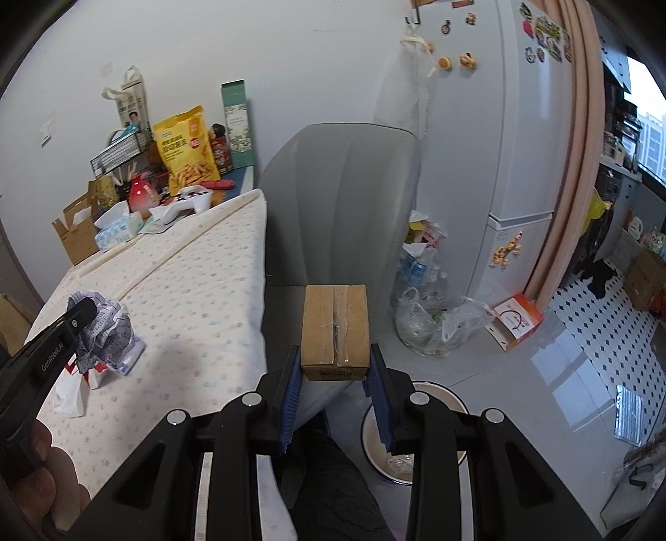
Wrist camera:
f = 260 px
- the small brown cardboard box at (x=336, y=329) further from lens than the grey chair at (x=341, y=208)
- No
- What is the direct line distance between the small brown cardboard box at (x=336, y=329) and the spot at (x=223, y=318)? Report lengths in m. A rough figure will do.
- That's roughly 0.23 m.
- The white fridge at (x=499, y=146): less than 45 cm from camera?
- No
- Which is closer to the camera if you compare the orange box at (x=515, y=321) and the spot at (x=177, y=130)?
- The spot at (x=177, y=130), I think.
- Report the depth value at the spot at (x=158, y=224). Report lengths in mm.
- The camera is 549 mm from the spot at (x=158, y=224).
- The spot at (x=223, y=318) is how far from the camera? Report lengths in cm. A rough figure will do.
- 30 cm or so.
